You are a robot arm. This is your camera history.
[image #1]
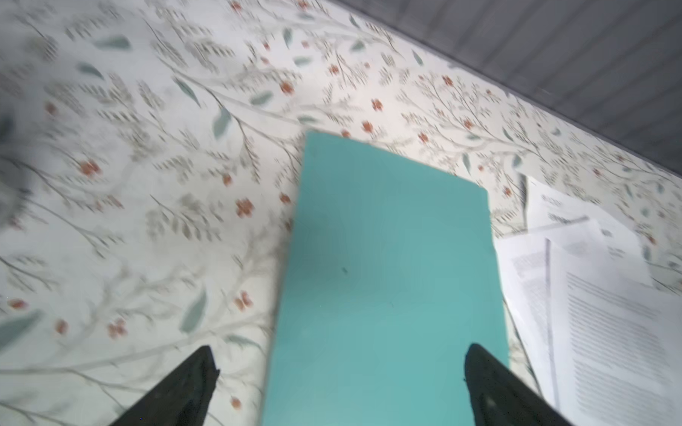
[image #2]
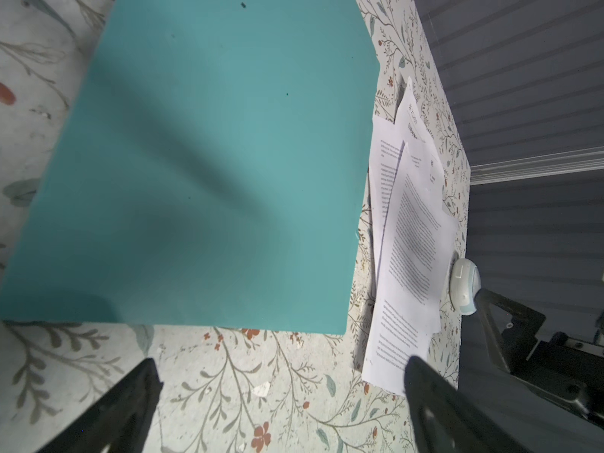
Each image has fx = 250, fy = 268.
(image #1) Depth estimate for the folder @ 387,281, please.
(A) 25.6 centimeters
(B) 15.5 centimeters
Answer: A
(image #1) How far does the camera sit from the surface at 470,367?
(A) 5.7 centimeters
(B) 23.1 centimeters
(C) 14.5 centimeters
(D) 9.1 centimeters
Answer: D
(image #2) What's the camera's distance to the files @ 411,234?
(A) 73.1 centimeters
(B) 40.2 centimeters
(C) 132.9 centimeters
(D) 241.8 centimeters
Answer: B
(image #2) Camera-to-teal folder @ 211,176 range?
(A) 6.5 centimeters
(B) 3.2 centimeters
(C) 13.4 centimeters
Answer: C
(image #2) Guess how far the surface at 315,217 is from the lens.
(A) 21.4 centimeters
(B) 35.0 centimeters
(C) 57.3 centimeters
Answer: A
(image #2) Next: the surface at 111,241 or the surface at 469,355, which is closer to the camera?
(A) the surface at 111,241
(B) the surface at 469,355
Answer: A
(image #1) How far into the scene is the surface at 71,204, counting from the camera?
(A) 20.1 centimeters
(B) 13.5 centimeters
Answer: A
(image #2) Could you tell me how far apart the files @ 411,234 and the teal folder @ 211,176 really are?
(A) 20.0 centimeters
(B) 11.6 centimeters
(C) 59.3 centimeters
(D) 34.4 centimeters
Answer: D
